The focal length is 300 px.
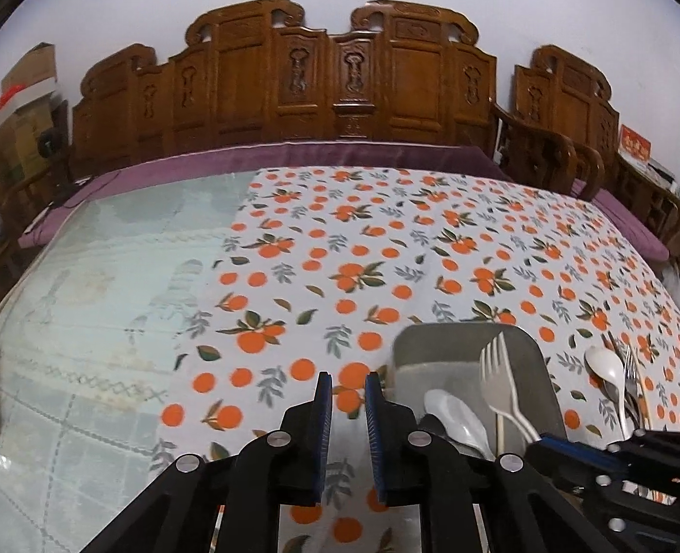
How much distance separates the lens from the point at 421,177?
0.550 m

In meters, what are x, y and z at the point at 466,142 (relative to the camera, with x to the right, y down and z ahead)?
(0.519, -0.572, 1.085)

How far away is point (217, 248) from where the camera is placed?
37.6 cm

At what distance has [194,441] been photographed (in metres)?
0.188

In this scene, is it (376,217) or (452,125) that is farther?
(452,125)

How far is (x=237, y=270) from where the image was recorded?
339 mm

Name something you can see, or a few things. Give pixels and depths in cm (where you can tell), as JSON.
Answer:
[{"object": "tablecloth", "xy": [399, 249], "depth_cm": 37.0}, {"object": "glass-topped table", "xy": [107, 288]}]

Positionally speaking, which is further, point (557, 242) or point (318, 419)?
point (557, 242)

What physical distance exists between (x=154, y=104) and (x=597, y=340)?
5.382 ft

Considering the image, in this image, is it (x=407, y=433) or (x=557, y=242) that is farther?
(x=557, y=242)

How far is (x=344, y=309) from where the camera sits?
295 mm

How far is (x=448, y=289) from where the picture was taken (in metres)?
0.317

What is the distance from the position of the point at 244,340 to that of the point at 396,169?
18.13 inches

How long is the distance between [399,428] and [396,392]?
14.6cm

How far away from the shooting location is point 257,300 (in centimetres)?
30.4

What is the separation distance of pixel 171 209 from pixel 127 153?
3.552ft

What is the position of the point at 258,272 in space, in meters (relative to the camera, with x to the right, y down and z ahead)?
(-0.094, -0.006, 0.336)

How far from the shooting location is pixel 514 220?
1.473ft
